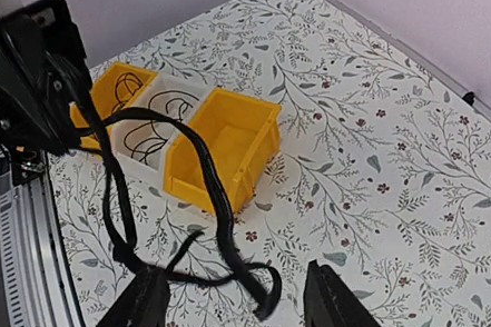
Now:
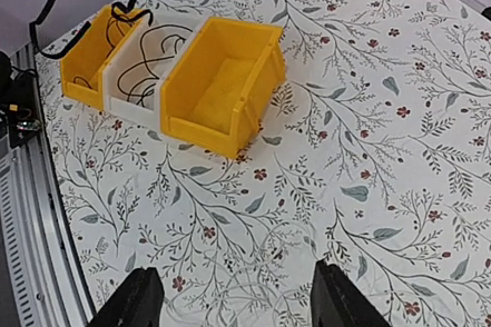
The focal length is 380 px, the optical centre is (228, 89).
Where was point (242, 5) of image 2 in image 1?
[243, 74]
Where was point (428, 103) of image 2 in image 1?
[406, 182]
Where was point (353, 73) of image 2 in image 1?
[341, 150]
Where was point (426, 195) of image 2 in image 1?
[398, 263]
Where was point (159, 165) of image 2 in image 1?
[159, 219]
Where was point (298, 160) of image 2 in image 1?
[286, 226]
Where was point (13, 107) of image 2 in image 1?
[20, 148]
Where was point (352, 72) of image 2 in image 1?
[340, 149]
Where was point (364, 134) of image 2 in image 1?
[347, 206]
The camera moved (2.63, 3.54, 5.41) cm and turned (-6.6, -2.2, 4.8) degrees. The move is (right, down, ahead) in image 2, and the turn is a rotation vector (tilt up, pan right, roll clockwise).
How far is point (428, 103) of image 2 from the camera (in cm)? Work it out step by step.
Match in image 1: (406, 182)
Lens distortion: too large to triangulate
Depth by eye ≈ 44.8 cm
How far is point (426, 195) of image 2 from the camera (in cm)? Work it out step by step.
Match in image 1: (398, 263)
Lens distortion: too large to triangulate
Depth by eye ≈ 38.1 cm
